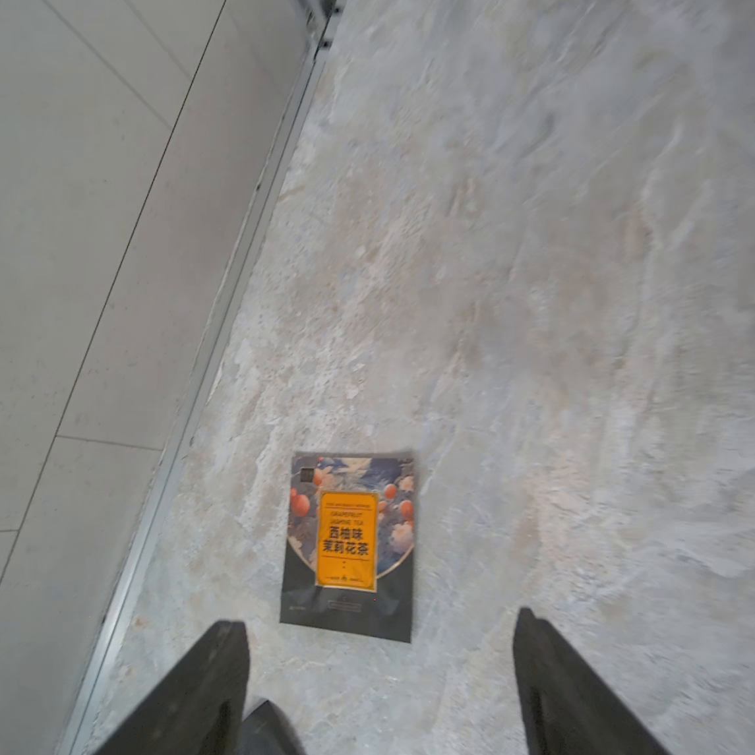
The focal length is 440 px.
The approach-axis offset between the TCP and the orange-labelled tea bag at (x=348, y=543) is 12 cm.
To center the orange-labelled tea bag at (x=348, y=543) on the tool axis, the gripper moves 2 cm left and 10 cm down.
